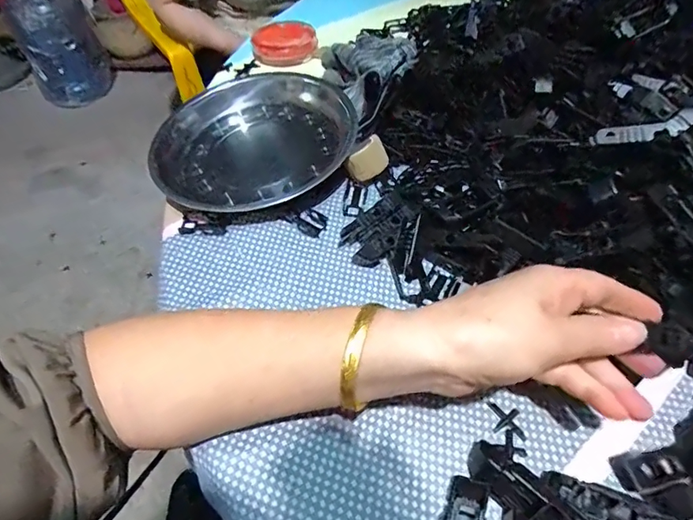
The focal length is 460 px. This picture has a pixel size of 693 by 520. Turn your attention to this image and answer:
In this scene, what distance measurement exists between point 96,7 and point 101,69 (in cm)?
26.3

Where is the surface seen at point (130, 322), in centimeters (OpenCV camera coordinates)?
(-12.9, 3.8, 27.5)

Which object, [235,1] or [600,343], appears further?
[235,1]

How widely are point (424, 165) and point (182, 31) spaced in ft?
3.034

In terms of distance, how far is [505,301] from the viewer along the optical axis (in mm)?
213

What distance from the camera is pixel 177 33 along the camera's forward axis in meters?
1.092

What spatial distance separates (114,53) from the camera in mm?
2215

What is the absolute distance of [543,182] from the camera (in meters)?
0.321

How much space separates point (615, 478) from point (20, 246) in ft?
5.865

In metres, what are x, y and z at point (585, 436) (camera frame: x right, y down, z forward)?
(0.143, 0.106, 0.276)

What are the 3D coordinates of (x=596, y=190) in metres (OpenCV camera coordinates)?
(0.168, -0.047, 0.308)

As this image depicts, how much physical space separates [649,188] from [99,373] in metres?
0.355

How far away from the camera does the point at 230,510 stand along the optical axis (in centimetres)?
25.6

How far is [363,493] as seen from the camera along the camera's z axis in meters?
0.258

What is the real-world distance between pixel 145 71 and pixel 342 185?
92.84 inches

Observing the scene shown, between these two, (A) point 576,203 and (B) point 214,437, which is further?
(A) point 576,203

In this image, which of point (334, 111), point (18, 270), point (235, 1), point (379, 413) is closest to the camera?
point (379, 413)

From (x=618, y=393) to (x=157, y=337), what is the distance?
0.251 meters

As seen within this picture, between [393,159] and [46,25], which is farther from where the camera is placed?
[46,25]

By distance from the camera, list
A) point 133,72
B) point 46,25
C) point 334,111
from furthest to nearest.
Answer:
point 133,72
point 46,25
point 334,111

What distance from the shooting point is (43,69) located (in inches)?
81.57

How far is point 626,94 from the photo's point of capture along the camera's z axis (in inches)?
14.28

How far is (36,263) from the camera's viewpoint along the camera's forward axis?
4.905 feet
